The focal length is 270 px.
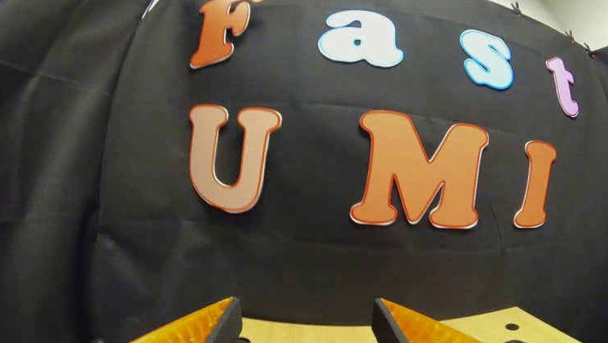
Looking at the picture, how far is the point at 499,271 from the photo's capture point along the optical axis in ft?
2.146

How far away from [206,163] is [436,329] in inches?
30.41

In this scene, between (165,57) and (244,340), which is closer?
(244,340)

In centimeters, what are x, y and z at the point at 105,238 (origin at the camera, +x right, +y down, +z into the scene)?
(-71.3, 25.4, 70.4)

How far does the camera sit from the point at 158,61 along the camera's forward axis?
0.758 meters

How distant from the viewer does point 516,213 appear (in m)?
0.637

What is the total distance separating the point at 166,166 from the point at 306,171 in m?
0.460

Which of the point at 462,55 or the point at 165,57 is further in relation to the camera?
the point at 165,57

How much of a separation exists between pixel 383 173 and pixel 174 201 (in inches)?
26.23

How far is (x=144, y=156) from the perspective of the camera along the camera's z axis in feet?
2.468

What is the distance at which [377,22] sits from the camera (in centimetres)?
68.0

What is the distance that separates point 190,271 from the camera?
798 mm

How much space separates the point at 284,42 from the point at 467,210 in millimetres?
793

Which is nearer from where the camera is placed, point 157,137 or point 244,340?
point 244,340

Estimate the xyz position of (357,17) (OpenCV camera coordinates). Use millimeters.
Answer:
(166, -564, 690)

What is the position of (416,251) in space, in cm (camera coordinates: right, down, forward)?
(33.0, 26.4, 68.2)

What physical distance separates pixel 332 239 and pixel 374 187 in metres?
0.205

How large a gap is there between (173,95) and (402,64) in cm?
73.7

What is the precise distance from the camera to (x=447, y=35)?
64.1 cm

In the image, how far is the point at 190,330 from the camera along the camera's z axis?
3.63 inches

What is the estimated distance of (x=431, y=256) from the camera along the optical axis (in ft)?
2.227
